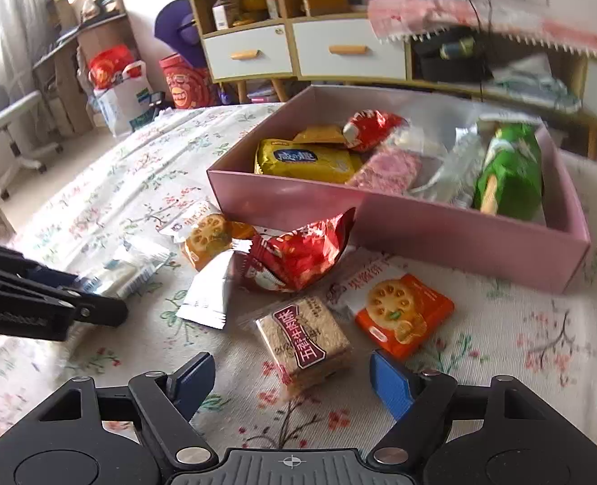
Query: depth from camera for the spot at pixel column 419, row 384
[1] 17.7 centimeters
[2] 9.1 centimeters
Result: 2
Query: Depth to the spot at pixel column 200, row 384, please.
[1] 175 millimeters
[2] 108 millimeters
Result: 2
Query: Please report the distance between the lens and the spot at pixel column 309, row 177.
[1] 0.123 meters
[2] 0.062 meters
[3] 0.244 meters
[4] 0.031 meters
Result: 3
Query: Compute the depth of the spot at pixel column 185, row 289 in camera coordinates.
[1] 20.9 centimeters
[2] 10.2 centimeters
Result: 1
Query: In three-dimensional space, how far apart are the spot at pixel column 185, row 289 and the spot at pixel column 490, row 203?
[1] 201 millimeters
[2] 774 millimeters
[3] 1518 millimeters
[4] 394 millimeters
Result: 1
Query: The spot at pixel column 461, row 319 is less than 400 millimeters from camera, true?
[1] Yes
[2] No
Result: 1
